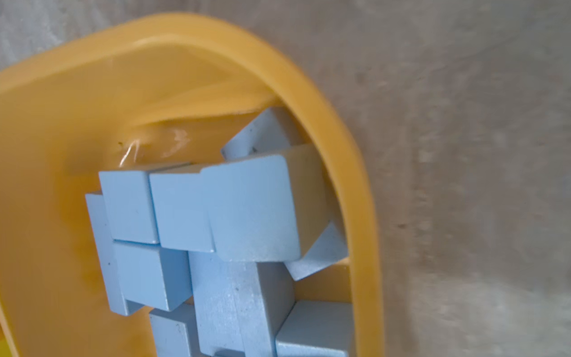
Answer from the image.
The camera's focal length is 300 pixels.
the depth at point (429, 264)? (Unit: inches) I'd say 4.5 in.
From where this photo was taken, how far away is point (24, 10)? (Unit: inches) 7.4 in from the camera.
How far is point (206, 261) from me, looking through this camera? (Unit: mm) The depth is 129 mm.
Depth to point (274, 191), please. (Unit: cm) About 8.9 cm.
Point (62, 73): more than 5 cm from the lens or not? Yes
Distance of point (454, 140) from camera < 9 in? Yes
